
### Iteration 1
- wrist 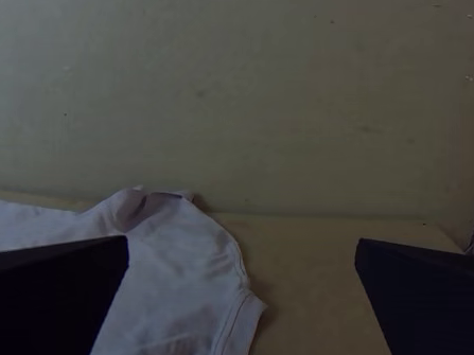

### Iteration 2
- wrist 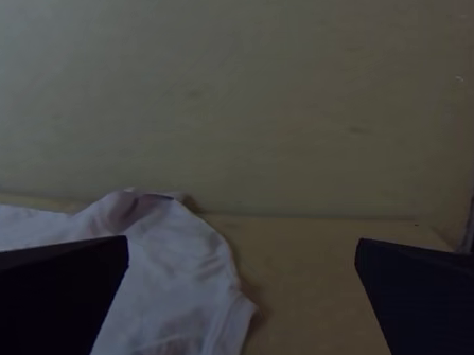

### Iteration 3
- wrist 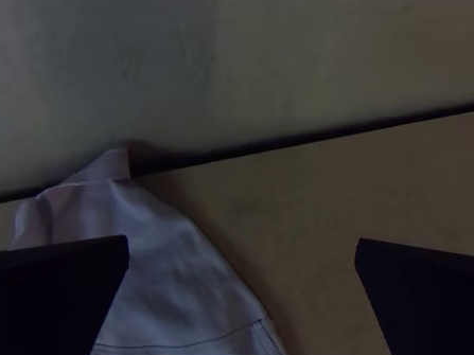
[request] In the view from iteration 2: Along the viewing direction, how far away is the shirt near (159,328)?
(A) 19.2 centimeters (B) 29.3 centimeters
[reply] B
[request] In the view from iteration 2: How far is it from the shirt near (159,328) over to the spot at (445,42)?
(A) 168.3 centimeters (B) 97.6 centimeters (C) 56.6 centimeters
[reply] C
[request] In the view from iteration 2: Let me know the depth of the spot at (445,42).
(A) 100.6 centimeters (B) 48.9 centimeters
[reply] B
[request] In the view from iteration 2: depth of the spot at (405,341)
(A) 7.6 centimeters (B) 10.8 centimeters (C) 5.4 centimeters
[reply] A
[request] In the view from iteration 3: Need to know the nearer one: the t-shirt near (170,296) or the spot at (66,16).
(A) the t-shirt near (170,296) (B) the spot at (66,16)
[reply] B
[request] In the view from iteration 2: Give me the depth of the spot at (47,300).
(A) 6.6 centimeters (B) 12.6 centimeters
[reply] A
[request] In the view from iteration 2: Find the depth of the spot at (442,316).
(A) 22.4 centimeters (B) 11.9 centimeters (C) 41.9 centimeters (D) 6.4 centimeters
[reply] D
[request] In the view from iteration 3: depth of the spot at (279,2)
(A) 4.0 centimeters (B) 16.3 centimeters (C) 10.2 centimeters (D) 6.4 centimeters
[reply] B
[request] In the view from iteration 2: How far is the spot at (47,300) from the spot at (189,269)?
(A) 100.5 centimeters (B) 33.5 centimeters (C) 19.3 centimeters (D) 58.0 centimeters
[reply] B
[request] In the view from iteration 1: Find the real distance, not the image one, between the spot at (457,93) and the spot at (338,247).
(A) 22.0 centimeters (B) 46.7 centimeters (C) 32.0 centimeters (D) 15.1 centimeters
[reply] C
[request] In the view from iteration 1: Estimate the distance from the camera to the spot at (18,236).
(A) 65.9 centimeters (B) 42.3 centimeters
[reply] B
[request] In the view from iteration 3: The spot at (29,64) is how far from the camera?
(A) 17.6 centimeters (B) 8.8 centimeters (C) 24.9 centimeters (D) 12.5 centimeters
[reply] A
